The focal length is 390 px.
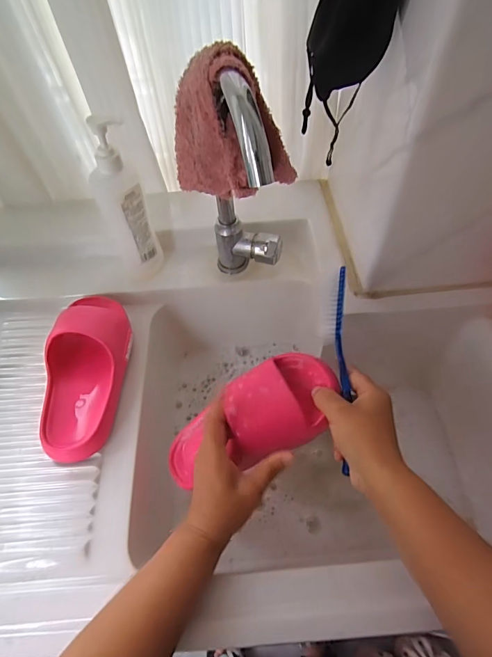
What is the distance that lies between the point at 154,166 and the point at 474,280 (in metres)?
0.506

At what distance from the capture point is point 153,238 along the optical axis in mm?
592

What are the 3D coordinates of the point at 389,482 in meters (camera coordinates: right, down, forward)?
(0.120, 0.129, 0.329)

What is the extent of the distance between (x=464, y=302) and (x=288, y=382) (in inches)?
11.89

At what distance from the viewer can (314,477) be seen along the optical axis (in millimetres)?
574

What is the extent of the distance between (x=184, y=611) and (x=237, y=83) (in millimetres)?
444

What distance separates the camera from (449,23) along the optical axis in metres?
0.294

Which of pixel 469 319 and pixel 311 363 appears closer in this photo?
pixel 311 363

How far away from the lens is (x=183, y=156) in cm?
44.5

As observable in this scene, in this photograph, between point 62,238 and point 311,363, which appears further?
point 62,238

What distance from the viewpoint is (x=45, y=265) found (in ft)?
2.438

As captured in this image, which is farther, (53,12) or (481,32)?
(53,12)

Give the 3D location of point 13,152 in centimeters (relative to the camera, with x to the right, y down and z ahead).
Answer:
(-35.9, -27.1, 60.7)

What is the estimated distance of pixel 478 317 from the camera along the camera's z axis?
540mm

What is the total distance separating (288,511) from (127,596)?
10.82 inches

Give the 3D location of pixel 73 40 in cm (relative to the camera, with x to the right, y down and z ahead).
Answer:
(-21.3, -35.5, 48.5)

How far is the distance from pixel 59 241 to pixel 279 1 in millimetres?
518

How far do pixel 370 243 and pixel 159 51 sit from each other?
393 millimetres

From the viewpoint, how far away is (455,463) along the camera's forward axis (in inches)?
22.35

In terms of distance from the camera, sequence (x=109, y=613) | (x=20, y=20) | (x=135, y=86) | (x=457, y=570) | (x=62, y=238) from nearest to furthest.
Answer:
1. (x=457, y=570)
2. (x=109, y=613)
3. (x=20, y=20)
4. (x=135, y=86)
5. (x=62, y=238)

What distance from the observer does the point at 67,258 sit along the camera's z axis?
744 mm

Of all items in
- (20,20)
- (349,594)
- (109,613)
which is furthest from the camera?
(20,20)

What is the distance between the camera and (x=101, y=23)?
47.1 centimetres
